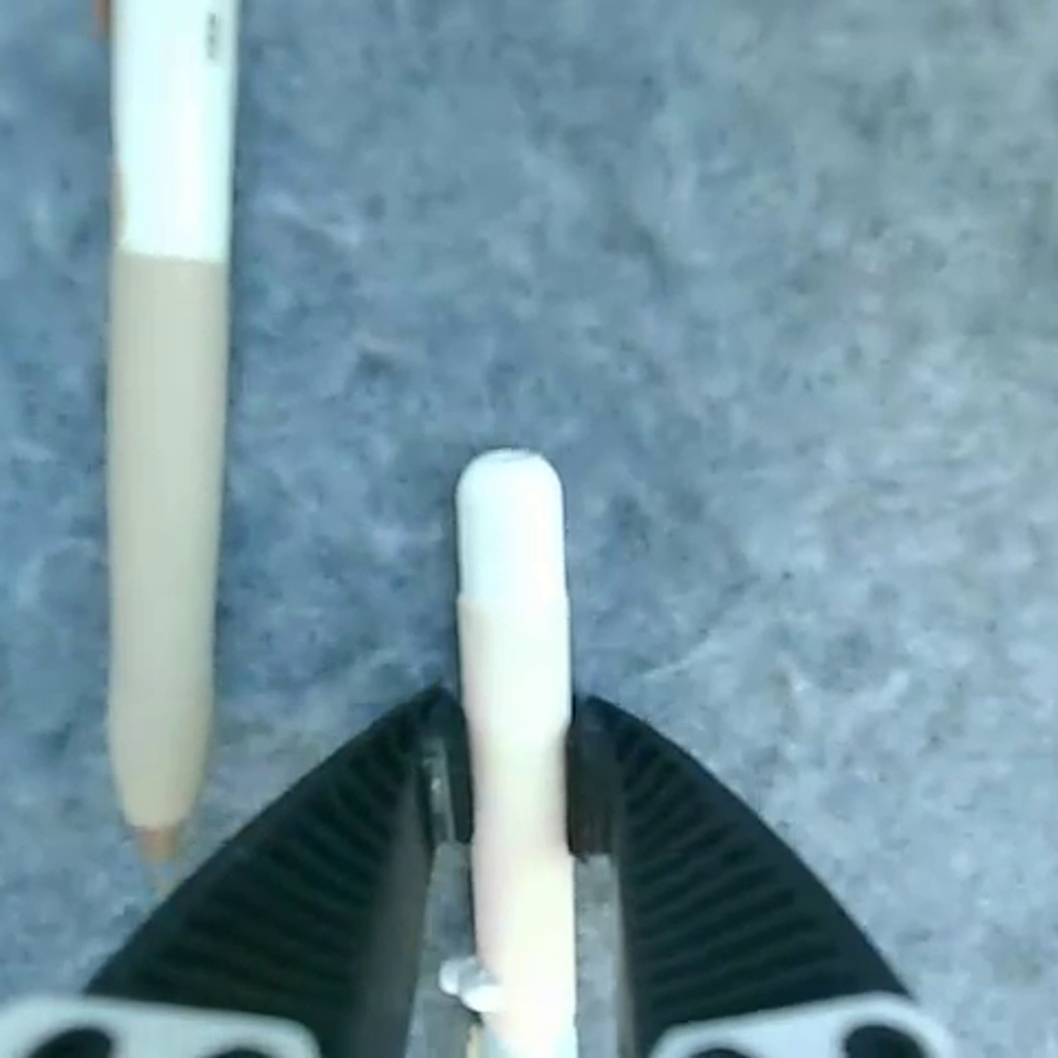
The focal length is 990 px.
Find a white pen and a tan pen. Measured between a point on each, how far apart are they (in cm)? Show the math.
White pen: pixel (508, 583), depth ≈ 11.1 cm
Tan pen: pixel (164, 422), depth ≈ 10.3 cm
Offset across the image ≈ 3.9 cm
Depth offset = 11.1 - 10.3 = 0.8 cm
Total distance = sqrt(offset across the image^2 + depth offset^2) = sqrt(3.9^2 + 0.8^2) = 4.0 cm
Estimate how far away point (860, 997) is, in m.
0.079
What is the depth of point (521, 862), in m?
0.117
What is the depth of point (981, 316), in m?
0.111
